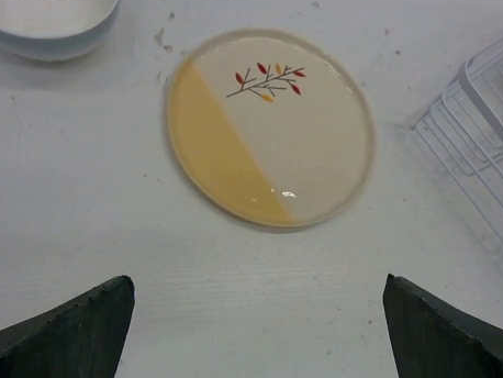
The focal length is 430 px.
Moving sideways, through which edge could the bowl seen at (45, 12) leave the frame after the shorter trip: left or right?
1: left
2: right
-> 1: left
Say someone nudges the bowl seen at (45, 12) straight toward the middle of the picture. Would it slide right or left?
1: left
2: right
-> 2: right
